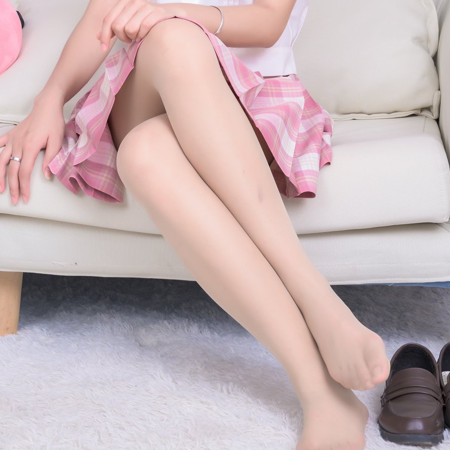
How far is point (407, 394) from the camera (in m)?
1.69
